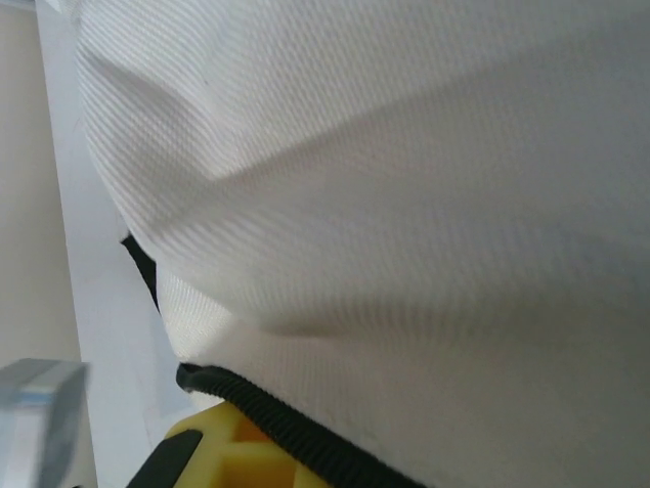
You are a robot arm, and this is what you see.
Tell me the distance between the spot at (147, 405) and the spot at (97, 289). I need it in centimeters. Tell me briefly. roughly 14.3 cm
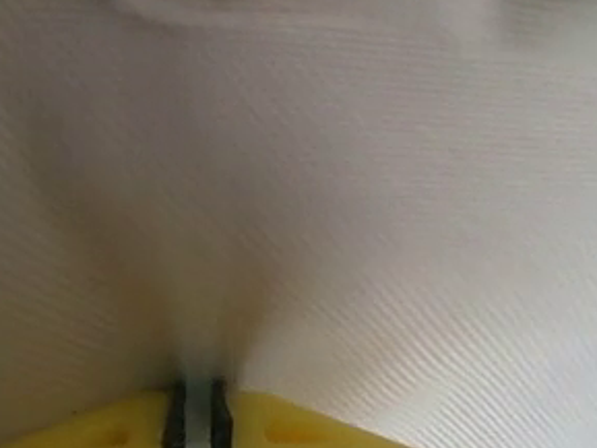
Tell me the distance between the spot at (13, 442) and the spot at (238, 157). I need it in centimeters. Tell me briefly. roughly 3.5 cm
